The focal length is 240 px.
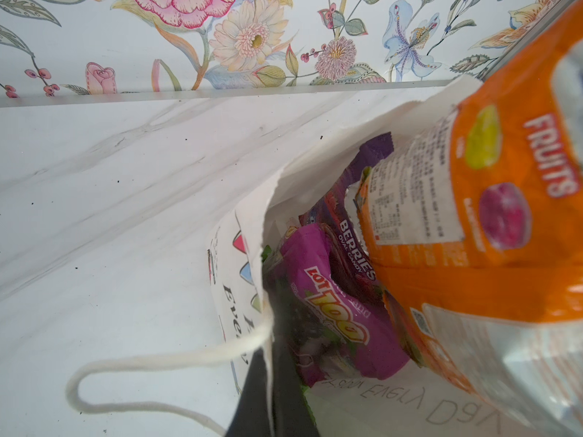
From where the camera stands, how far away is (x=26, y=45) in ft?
1.07

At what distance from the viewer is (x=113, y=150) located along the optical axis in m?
0.37

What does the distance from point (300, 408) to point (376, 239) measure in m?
0.10

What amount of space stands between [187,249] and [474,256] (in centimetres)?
32.7

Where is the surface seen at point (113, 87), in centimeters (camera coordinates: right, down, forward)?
(-32.8, -22.5, 41.8)

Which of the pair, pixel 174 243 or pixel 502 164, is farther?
pixel 174 243

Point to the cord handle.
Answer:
(160, 359)

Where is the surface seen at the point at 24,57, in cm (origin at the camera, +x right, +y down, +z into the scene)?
(-41.1, -23.1, 33.8)

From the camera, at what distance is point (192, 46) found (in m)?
0.41

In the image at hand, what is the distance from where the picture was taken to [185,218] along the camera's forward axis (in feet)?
1.16

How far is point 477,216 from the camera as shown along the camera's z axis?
91mm

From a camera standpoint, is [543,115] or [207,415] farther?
[207,415]

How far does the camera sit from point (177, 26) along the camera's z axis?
373 mm

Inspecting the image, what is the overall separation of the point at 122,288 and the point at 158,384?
0.385ft

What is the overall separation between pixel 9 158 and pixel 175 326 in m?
0.34

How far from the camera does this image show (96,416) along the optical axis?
10.01 inches

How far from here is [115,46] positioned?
36.7 cm
